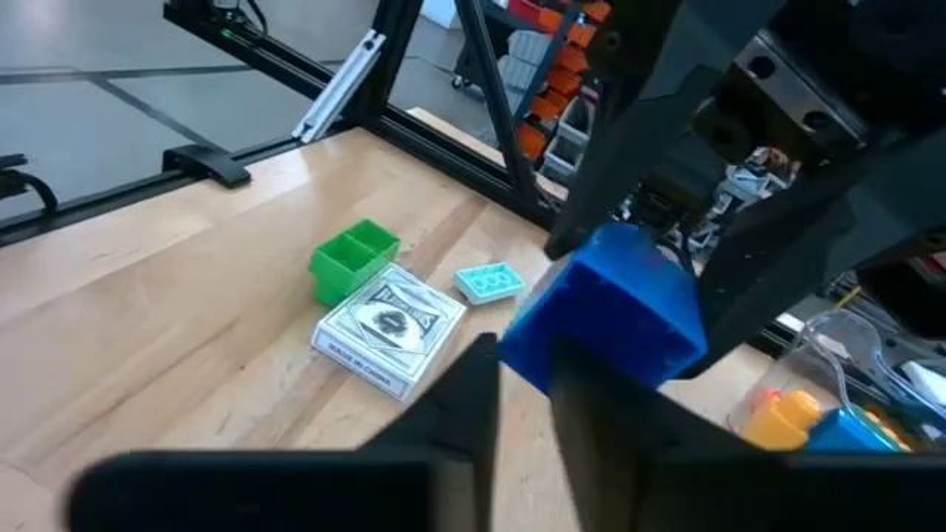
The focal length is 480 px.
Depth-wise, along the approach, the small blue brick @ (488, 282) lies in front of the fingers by 0.267 meters.
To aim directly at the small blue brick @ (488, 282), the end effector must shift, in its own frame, down.
